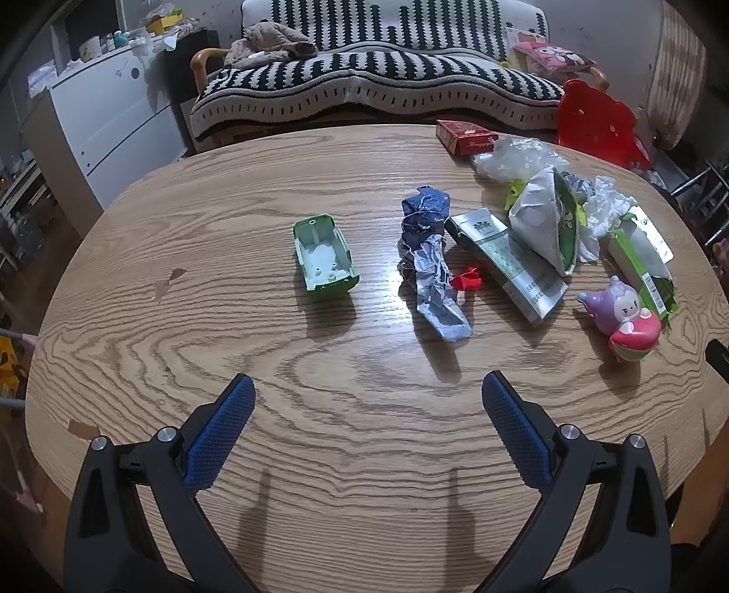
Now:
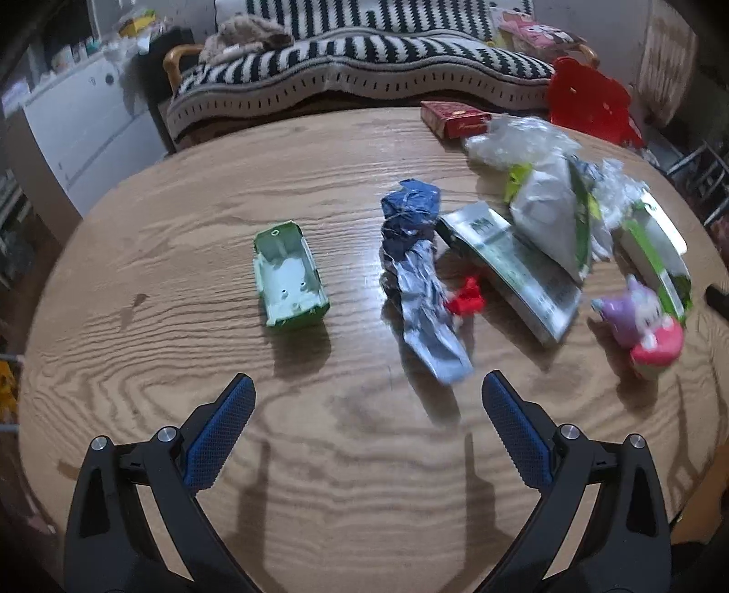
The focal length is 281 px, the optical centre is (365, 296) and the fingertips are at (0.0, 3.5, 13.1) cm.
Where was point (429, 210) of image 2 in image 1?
[441, 211]
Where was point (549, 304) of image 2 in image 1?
[537, 291]
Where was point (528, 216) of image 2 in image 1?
[521, 220]
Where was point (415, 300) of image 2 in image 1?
[428, 279]
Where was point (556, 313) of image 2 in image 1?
[543, 299]
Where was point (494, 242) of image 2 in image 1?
[493, 240]
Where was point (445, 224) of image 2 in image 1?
[453, 223]
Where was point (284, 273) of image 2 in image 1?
[317, 255]
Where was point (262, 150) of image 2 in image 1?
[291, 154]
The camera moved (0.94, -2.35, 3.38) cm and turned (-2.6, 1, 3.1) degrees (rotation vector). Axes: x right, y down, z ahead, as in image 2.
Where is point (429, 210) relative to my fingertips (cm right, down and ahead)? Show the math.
Match in image 1: (441, 211)
Lens distortion: too large to triangulate
Estimated depth ≈ 15.8 cm
Right of the camera ≈ 3.8 cm
Down from the camera ≈ -5.0 cm
From the fingertips = (right, down, depth) − fingertips = (3.8, -5.0, 15.8) − (0.0, 3.5, 13.1) = (3.8, -8.5, 2.7) cm
Would the fingertips close on that exact spot? no
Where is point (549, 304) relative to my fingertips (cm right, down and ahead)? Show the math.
Match in image 1: (537, 291)
Lens distortion: too large to triangulate
Estimated depth ≈ 14.9 cm
Right of the camera ≈ 11.5 cm
Down from the camera ≈ 0.5 cm
From the fingertips = (right, down, depth) − fingertips = (11.5, 0.5, 14.9) − (0.0, 3.5, 13.1) = (11.5, -3.0, 1.8) cm
Would the fingertips close on that exact spot? no
